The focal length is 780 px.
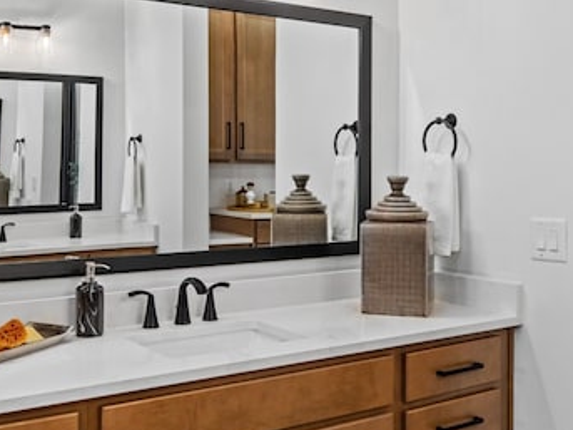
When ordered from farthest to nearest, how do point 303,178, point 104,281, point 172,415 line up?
1. point 303,178
2. point 104,281
3. point 172,415

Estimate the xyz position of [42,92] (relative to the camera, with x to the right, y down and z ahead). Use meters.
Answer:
(-0.66, -0.33, 2.08)

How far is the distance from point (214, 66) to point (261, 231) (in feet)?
1.78

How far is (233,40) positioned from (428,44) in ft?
2.35

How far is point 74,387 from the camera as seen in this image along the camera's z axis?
63.2 inches

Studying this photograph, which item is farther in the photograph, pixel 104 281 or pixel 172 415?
pixel 104 281

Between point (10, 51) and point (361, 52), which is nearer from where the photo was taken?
point (10, 51)

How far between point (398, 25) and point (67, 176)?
4.36 ft

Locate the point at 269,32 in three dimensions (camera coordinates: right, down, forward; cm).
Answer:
(-5, -58, 247)

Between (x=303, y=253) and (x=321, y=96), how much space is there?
0.53 metres

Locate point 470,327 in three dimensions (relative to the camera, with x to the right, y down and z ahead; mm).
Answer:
(532, 322, 2288)

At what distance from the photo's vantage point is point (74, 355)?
1869 mm

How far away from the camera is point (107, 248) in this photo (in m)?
2.20

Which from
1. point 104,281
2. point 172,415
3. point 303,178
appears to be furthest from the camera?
point 303,178

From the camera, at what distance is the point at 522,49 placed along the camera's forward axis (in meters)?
2.39

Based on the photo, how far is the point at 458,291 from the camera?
8.54ft

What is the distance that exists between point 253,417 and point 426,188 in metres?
1.06

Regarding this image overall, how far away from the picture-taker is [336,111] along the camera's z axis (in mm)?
2649

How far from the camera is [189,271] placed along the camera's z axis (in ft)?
7.71

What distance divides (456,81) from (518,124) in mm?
291

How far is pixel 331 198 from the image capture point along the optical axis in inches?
104

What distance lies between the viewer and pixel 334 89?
2642mm

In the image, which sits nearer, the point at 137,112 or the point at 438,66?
the point at 137,112
